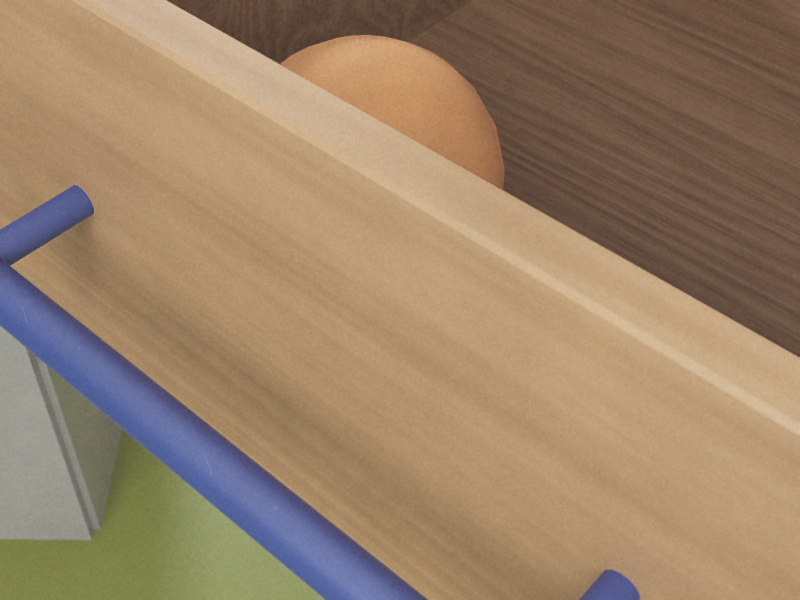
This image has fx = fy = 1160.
- viewer distance to the surface at (x=5, y=444) (millimeters): 543
- the surface at (x=485, y=448) depth (from camera) (millimeters): 206
- more remote of the surface at (x=371, y=599) and the surface at (x=70, y=389): surface at (x=70, y=389)
- nearer to lens (the surface at (x=747, y=159) / the surface at (x=16, y=374)): surface at (x=747, y=159)
- dist the surface at (x=71, y=515) to the surface at (x=485, y=448) (millimeters): 429
- measured depth of the surface at (x=71, y=515) (millimeters): 586
